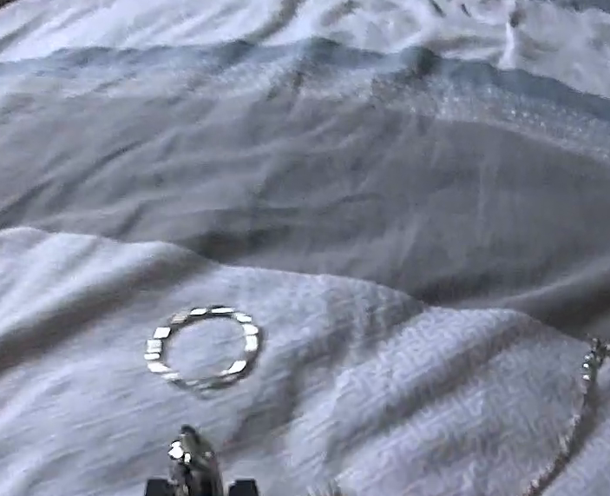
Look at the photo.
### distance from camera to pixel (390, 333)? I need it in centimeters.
Looking through the camera, pixel (390, 333) is about 18.9 cm away.

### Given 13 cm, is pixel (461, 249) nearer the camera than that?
nope

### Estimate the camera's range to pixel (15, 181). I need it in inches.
From the viewpoint of this photo, pixel (15, 181) is 11.5 in away.

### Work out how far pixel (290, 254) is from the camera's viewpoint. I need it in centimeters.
Pixel (290, 254) lies at roughly 22.2 cm from the camera.

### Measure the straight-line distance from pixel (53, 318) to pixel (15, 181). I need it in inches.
distance from pixel (53, 318) to pixel (15, 181) is roughly 5.4 in

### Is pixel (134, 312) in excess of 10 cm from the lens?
yep

